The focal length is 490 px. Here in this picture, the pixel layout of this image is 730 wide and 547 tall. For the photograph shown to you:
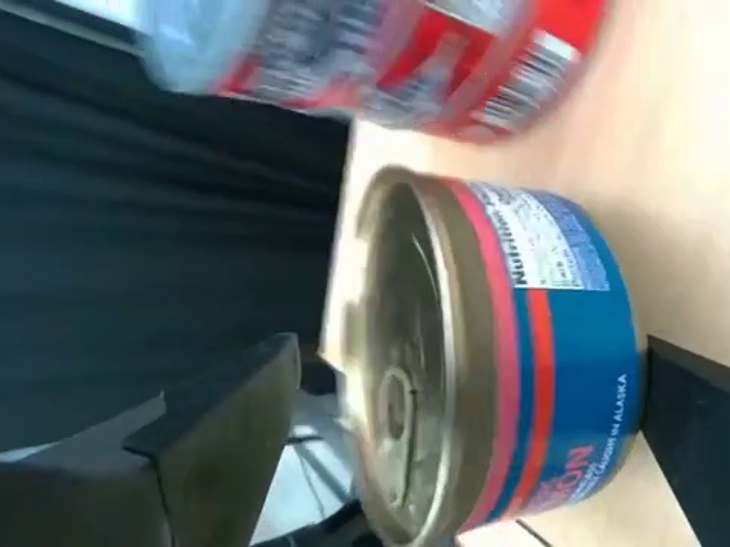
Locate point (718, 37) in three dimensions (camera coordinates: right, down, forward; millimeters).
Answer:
(76, -51, 98)

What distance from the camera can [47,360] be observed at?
917 mm

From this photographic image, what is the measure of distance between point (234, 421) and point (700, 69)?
11.9 cm

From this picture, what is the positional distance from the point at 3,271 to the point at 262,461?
95.7cm

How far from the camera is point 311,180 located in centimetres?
111.5

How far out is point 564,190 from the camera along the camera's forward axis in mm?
130

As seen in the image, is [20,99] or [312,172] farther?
[312,172]

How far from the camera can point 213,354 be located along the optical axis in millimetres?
1077

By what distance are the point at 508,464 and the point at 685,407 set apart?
0.03m

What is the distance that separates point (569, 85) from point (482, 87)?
27 millimetres

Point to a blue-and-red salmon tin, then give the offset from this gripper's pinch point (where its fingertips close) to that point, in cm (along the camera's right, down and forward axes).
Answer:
(496, 357), offset (-0.1, -0.6, -3.1)

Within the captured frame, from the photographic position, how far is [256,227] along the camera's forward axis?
3.527ft

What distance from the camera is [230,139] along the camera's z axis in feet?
3.35

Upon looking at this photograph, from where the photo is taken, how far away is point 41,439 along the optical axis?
3.073 feet

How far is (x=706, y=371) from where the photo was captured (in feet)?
0.26

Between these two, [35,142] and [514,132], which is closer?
[514,132]

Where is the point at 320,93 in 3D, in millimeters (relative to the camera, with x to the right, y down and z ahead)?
(-10, -41, 114)

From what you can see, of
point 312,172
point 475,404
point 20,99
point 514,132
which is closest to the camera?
point 475,404
